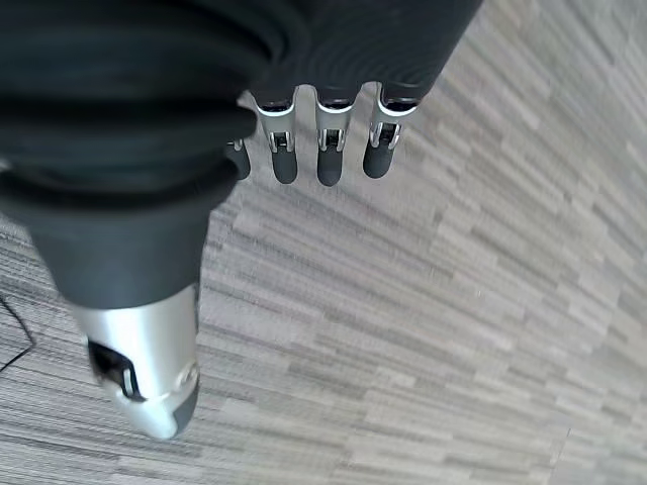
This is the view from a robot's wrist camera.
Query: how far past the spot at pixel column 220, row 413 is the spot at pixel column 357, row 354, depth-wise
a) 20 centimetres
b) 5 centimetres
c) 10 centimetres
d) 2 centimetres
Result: c
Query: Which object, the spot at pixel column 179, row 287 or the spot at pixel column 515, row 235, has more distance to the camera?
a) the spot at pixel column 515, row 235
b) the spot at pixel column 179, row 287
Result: a
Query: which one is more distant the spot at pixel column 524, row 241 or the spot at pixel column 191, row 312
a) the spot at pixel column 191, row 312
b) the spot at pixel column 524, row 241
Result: b
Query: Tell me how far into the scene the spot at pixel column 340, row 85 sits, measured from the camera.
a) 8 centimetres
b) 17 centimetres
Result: a
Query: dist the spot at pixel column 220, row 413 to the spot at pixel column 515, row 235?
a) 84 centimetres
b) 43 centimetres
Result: a
